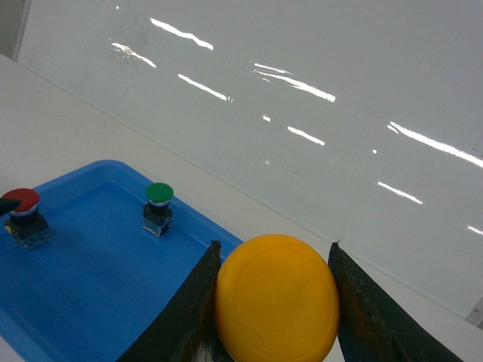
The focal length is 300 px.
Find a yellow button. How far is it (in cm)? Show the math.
Pixel: (277, 301)
Opposite edges: (215, 298), (337, 298)
Apparent size = 337 - 215 = 122 px
Actual size ≈ 3.4 cm
Depth = focal length * actual size / apparent size = 300 * 3.4 / 122 = 8.4 cm
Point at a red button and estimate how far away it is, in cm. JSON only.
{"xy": [29, 197], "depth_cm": 35.5}
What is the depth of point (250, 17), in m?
0.550
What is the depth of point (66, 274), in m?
0.370
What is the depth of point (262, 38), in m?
0.549
